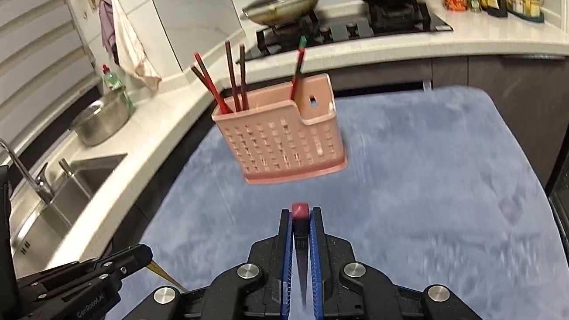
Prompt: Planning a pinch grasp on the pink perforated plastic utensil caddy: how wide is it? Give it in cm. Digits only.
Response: 18.1

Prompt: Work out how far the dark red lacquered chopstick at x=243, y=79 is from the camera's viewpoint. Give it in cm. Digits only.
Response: 42.8

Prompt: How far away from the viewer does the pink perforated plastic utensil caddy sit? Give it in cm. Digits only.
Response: 41.8

